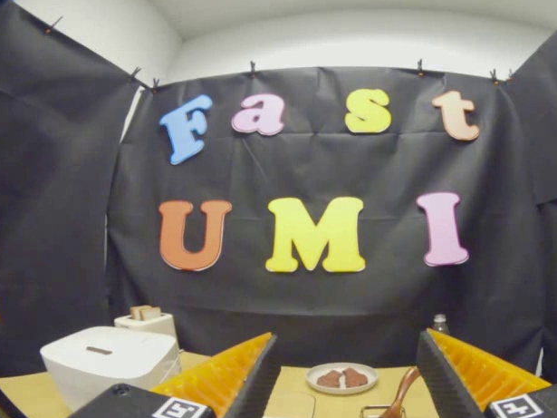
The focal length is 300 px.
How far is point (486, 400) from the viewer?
61 mm

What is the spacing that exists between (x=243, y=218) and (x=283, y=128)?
467 mm

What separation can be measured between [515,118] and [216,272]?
4.947 ft

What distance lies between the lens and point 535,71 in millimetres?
748

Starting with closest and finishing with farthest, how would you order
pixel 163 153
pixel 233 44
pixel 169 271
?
pixel 169 271, pixel 163 153, pixel 233 44

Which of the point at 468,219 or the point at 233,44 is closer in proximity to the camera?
the point at 468,219

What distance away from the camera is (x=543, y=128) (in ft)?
2.47

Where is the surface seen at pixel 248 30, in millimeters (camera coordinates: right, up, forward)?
(-354, 1675, 1979)

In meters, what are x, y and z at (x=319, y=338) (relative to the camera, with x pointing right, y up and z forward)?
(0.122, -0.509, 0.904)

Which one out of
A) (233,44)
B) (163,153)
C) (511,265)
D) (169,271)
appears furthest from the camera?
(233,44)

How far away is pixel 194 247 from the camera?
1091 mm

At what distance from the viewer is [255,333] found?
3.139 ft

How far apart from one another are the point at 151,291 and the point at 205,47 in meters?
2.13

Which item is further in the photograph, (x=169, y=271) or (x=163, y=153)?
(x=163, y=153)

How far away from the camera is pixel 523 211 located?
813 millimetres

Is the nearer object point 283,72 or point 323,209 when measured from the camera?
point 323,209

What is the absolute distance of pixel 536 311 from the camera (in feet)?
2.22

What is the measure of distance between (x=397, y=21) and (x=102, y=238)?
2436mm

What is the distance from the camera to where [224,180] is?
115.7 cm

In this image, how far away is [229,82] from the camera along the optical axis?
1.32 m

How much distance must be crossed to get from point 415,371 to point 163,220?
1.08 m

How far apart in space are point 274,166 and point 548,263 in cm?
117.6

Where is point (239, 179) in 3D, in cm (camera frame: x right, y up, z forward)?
(-16.0, 13.1, 115.4)
